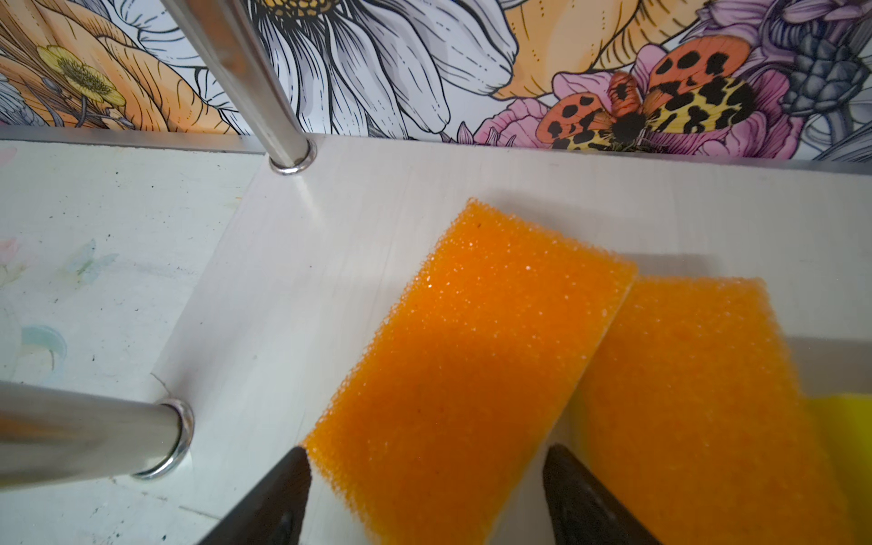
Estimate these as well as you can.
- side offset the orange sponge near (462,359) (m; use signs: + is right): 0.01
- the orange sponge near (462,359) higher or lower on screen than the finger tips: higher
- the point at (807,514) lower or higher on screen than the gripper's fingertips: lower
